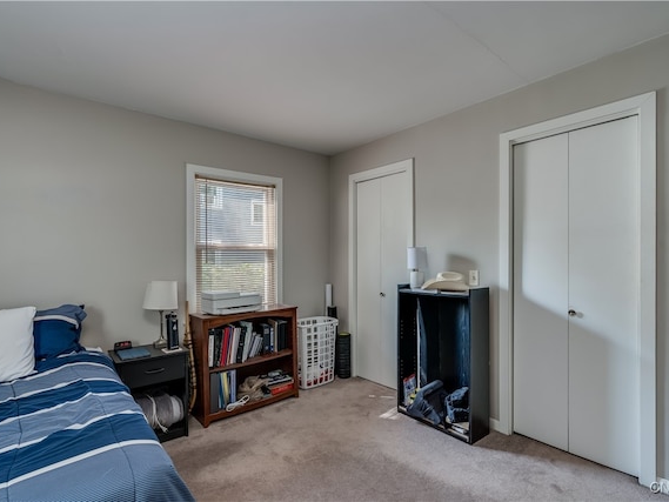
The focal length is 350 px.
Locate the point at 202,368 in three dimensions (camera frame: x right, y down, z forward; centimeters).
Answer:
(-104, 92, 274)

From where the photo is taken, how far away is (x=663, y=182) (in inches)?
78.5

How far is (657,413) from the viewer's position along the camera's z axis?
201 centimetres

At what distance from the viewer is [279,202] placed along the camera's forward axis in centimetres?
366

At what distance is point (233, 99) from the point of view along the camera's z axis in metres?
2.61

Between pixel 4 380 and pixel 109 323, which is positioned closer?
pixel 4 380

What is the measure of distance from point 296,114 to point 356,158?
42.1 inches

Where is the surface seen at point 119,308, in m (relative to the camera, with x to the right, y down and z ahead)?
(-1.67, 0.45, 2.67)

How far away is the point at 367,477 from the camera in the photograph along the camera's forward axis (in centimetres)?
208

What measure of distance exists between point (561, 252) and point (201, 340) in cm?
268

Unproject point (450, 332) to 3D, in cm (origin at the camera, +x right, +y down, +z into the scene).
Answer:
(97, 68, 300)

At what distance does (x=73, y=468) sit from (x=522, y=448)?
2590mm

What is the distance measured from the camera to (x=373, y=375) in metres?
3.70

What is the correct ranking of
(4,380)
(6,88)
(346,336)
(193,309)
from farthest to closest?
(346,336) > (193,309) > (6,88) > (4,380)

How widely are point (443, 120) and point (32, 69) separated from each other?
116 inches

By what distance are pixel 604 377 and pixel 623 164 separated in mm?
1312

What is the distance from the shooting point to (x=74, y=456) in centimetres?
111

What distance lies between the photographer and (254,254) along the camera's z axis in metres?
3.52

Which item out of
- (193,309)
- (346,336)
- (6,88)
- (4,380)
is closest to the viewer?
(4,380)

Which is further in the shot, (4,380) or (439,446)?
(439,446)

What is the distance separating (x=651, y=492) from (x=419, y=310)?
1682 millimetres

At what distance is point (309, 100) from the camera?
2.66 meters

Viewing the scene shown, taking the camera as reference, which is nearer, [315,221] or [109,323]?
[109,323]
